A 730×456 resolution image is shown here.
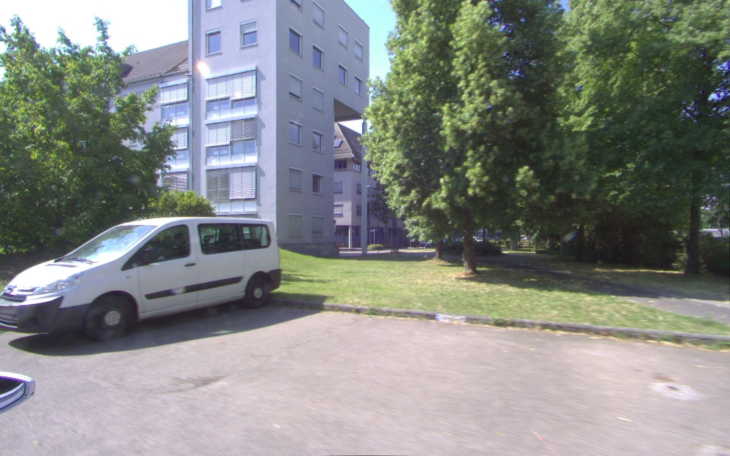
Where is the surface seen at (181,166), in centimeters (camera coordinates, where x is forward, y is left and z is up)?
(2744, 1354, 485)

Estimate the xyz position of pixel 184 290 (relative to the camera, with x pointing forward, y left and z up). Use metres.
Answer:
(6.61, 3.21, -0.95)

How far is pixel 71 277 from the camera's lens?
531 centimetres

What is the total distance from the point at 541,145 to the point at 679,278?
25.3 feet

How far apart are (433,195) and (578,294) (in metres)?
4.80

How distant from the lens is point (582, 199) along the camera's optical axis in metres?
10.1

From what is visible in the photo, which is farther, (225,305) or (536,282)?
(536,282)

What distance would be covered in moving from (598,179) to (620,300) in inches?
120

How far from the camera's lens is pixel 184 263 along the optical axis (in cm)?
670

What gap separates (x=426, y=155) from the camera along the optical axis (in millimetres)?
12282

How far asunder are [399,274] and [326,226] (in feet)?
51.2

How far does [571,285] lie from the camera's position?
11.6 meters

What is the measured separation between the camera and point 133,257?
591 centimetres

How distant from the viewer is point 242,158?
25.3m

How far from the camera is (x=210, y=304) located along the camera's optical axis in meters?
7.27

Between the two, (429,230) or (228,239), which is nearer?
(228,239)

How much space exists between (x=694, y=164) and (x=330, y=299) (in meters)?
11.8

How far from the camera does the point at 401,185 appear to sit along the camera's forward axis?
42.3ft

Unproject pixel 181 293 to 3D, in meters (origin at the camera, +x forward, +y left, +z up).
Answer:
(6.61, 3.26, -1.00)

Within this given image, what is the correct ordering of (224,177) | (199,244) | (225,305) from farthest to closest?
(224,177) > (225,305) > (199,244)

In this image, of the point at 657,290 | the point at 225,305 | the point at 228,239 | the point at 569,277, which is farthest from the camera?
the point at 569,277

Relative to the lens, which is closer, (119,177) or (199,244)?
(199,244)

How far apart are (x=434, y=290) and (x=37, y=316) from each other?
795cm
